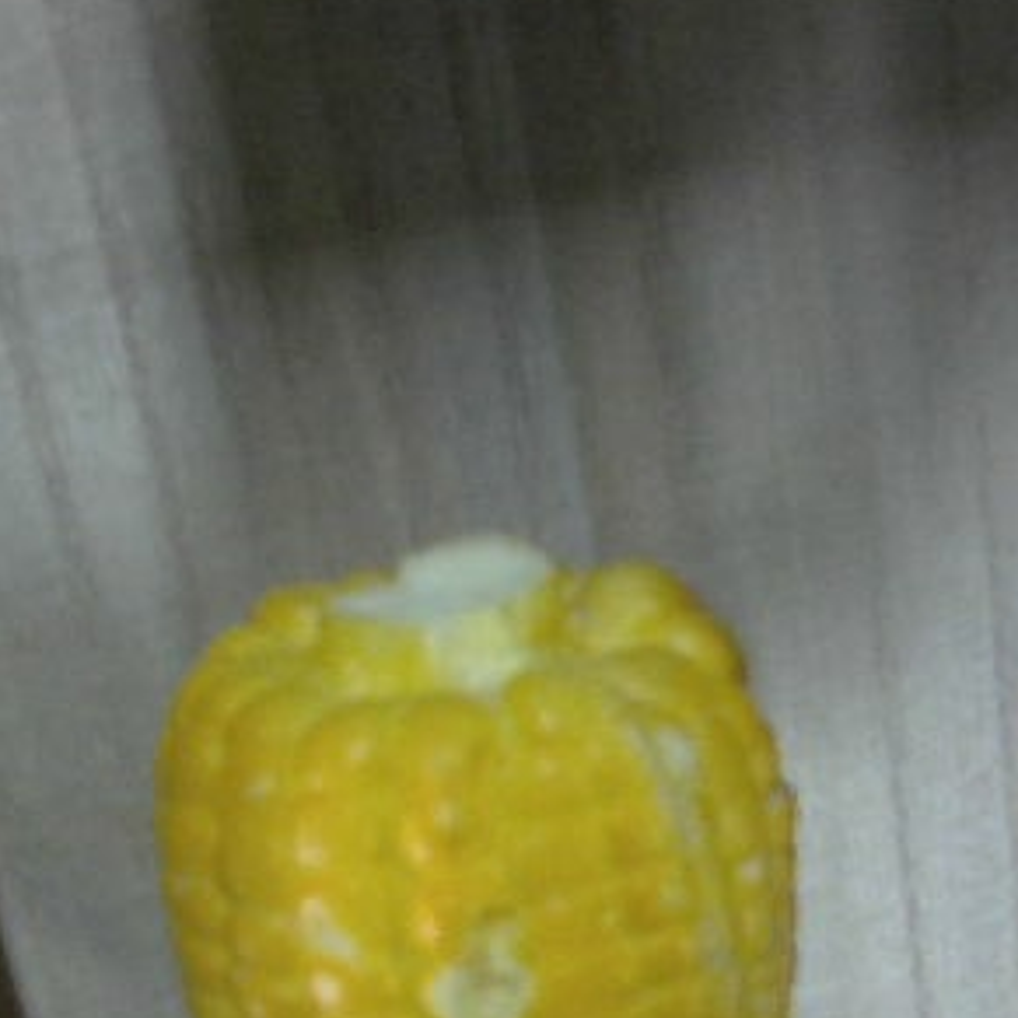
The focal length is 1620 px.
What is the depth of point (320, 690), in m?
0.122
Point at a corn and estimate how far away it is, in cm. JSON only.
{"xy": [474, 802], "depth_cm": 11.5}
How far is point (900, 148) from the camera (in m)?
0.165
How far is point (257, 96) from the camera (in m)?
0.157
